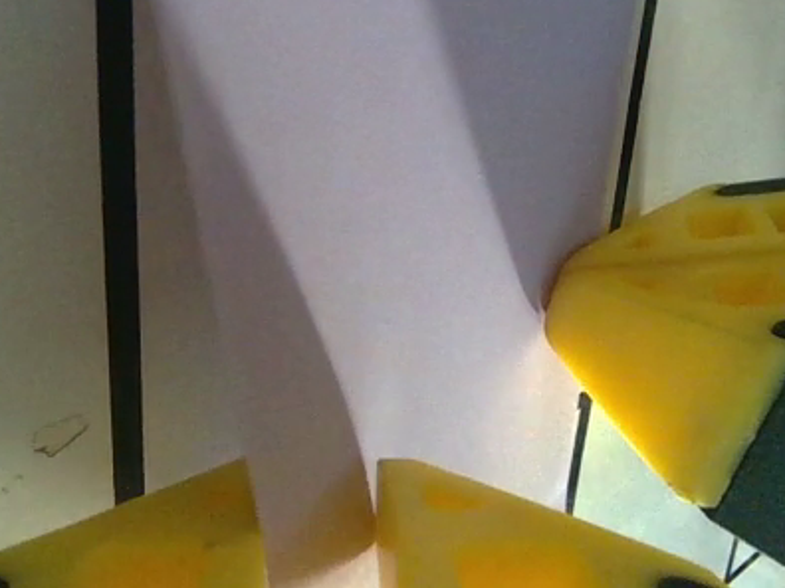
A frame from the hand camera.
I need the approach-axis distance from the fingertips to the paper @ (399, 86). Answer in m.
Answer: Approx. 0.032m
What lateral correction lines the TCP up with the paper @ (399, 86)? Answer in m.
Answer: 0.010m to the right
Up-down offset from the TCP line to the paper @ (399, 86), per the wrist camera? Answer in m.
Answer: 0.040m up
